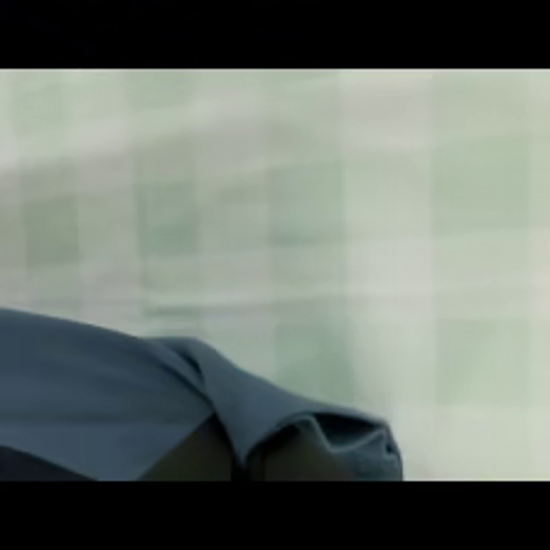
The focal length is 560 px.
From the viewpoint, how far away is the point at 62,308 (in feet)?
1.154

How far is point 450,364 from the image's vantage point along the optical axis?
0.887 ft

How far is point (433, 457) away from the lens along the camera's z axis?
0.908 ft

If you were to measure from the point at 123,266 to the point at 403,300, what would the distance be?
0.161 meters

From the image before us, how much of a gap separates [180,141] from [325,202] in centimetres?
9.0

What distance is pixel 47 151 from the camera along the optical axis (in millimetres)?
347

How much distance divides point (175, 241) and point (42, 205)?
0.315ft

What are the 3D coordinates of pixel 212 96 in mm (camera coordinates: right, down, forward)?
(-14, -113, 306)

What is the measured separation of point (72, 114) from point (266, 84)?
12.3 cm

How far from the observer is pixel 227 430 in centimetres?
16.4

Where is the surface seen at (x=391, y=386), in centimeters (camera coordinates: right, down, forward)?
(7.6, 4.1, 28.1)

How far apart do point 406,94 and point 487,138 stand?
43 mm

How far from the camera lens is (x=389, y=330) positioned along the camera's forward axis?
28.0 centimetres

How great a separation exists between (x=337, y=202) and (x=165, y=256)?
10.2cm

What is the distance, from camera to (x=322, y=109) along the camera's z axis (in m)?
0.285

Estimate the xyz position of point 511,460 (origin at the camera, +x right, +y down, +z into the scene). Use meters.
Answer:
(0.127, 0.072, 0.264)

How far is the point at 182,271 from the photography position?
0.320 m

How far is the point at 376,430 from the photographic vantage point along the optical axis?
28.1 cm
